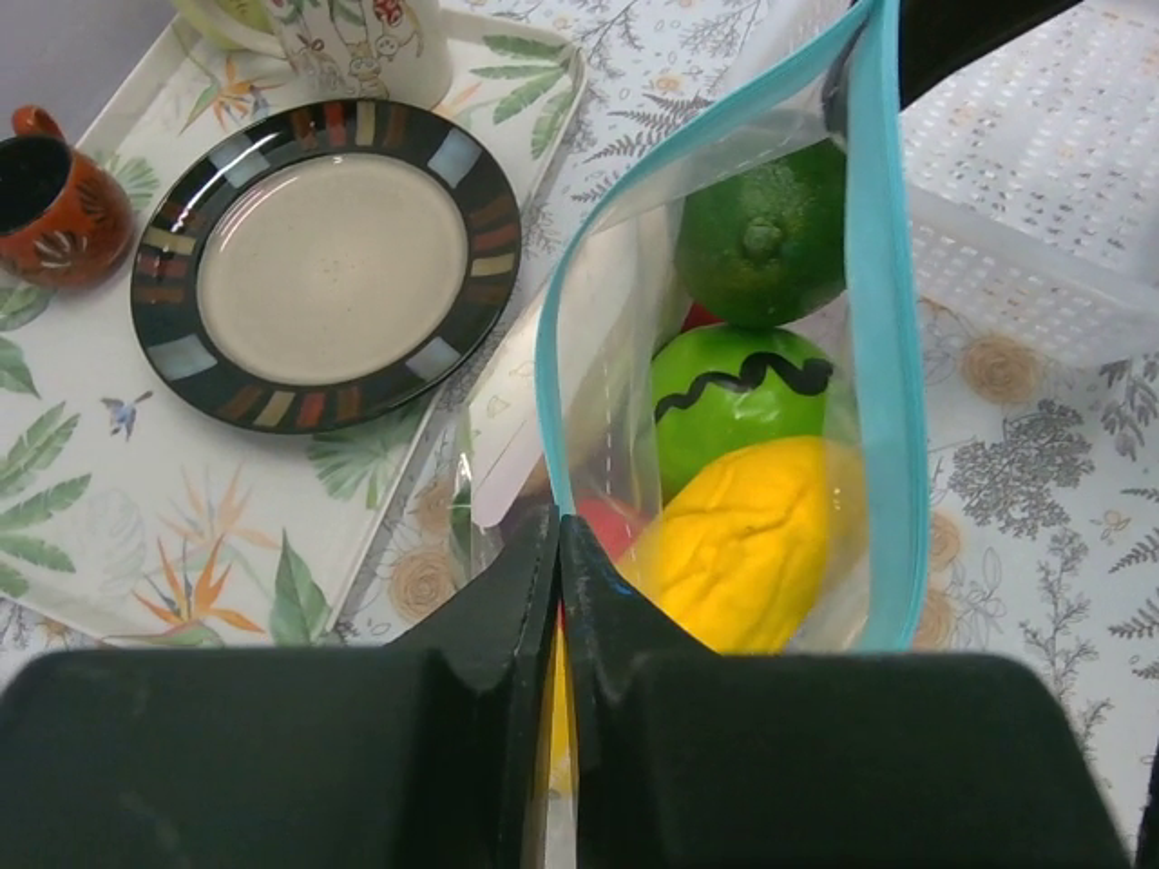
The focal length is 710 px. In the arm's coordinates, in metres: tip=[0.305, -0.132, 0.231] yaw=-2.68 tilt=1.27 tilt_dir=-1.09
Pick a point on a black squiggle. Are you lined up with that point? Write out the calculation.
Black squiggle: pixel (743, 382)
Spot straight below the gripper: (595, 643)
Error right in the picture ≈ 0.053 m
Error up in the picture ≈ 0.063 m
Picture right, in the arm's axes = (cos(yaw), sin(yaw)) = (cos(-2.68), sin(-2.68)) = (-0.895, -0.445)
Picture up, in the arm's axes = (-sin(yaw), cos(yaw)) = (0.445, -0.895)
Move = error right × picture right + error up × picture up = 0.053 × (-0.895, -0.445) + 0.063 × (0.445, -0.895) = (-0.019, -0.080) m
Goal = tip + move = (0.305, -0.132) + (-0.019, -0.080) = (0.286, -0.212) m
Length of the move = √((-0.019)² + (-0.080)²) = 0.082 m
Lined up (within 0.02 m)? 0.082 ≥ 0.02, so no
